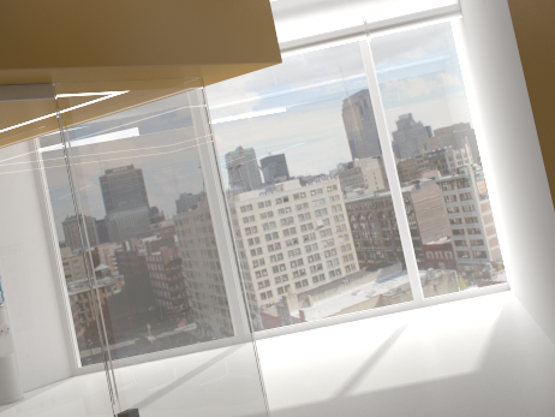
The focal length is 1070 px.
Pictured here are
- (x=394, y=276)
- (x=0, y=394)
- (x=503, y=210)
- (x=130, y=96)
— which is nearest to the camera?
(x=0, y=394)

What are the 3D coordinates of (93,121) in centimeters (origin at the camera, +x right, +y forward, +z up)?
(-145, 843, 69)

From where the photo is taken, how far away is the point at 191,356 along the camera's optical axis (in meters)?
8.90

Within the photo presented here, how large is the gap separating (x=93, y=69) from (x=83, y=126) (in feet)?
2.05

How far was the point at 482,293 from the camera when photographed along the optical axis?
16.6 metres

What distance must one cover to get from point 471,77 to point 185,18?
6997mm

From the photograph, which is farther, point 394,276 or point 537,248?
point 394,276

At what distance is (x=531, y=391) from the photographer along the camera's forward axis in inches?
368

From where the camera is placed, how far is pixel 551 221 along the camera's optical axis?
8.92m

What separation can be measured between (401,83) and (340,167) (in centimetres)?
165

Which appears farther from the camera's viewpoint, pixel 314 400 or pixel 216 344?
pixel 314 400

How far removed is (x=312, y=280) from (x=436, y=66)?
12.8 feet

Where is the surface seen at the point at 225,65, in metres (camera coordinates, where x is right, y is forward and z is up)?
(-0.45, 9.11, 1.23)

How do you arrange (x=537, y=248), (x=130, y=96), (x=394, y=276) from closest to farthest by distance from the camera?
(x=130, y=96) < (x=537, y=248) < (x=394, y=276)

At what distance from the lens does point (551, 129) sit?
8.49 metres

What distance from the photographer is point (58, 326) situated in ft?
25.9

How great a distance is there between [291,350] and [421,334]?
80.8 inches

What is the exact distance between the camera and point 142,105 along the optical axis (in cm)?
890

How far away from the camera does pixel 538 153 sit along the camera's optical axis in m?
8.76

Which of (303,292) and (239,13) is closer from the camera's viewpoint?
(239,13)

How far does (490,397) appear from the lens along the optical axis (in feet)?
31.0

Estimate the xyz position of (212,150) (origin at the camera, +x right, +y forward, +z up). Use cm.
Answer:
(-58, 949, 52)

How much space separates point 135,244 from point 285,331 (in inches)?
342
